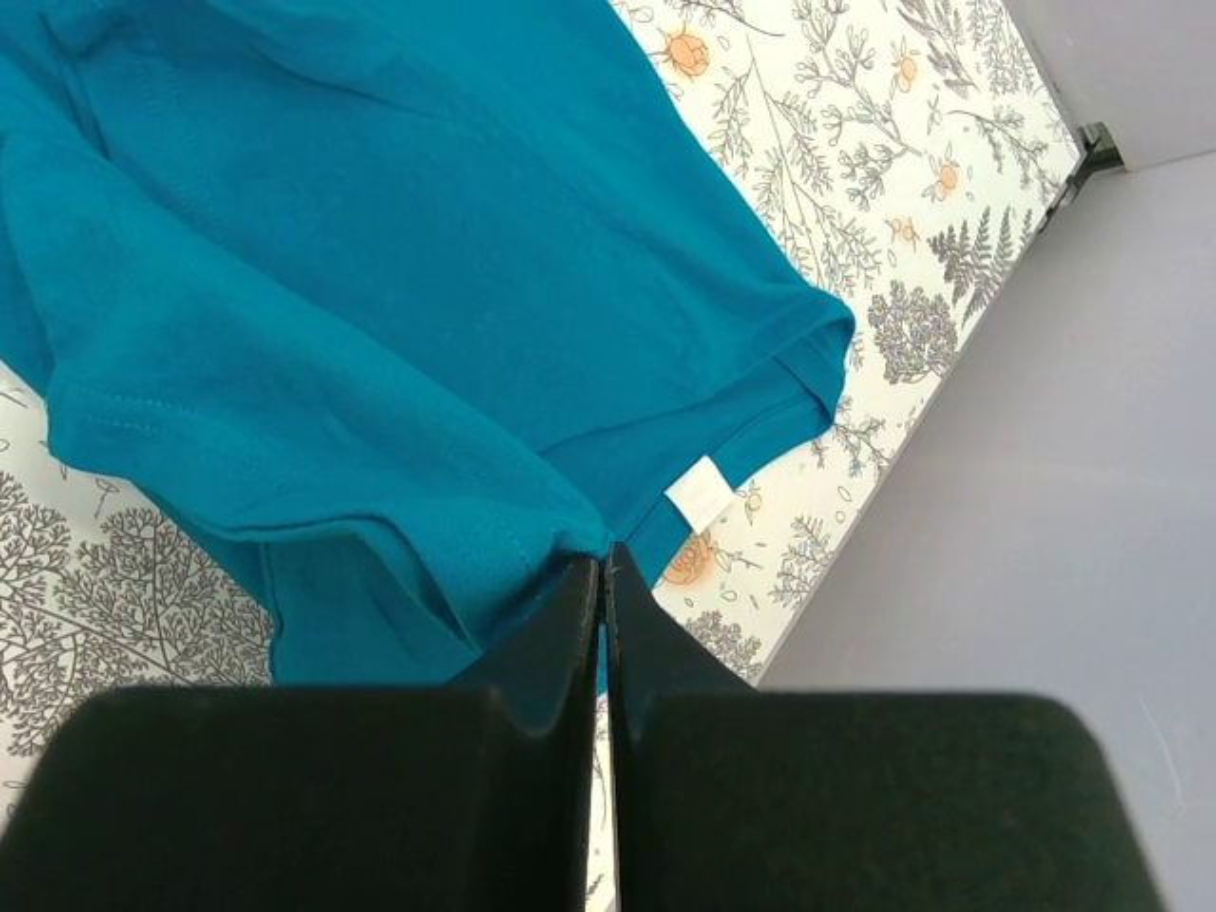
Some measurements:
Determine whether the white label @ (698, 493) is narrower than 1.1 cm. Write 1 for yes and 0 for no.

0

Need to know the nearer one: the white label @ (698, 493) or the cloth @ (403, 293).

cloth

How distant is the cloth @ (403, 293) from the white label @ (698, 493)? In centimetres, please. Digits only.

14.3

